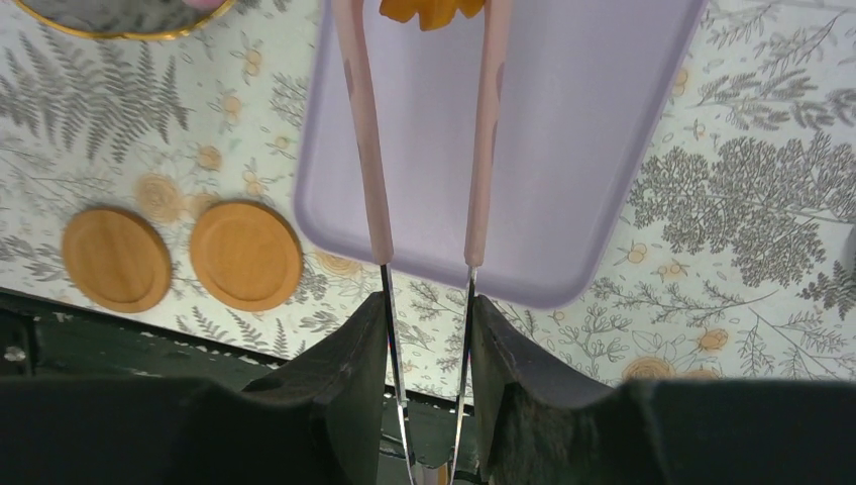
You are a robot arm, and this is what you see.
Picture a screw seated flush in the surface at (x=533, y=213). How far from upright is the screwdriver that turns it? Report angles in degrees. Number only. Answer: 1
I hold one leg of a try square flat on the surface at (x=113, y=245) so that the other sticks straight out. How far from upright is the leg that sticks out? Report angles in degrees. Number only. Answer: 1
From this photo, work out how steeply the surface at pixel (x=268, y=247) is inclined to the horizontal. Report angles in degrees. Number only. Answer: 1
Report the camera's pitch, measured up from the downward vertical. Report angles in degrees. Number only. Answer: 19
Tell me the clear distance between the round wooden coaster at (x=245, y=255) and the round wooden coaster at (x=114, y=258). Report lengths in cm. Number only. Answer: 2
